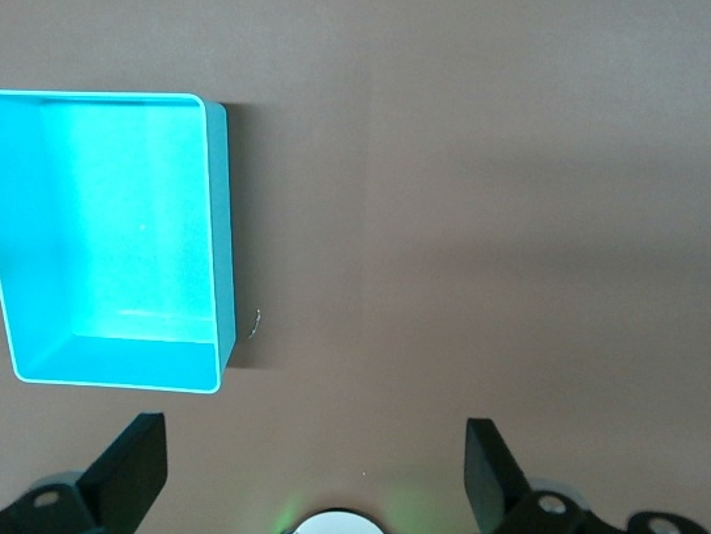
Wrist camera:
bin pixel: x=220, y=237
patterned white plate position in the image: Patterned white plate not found
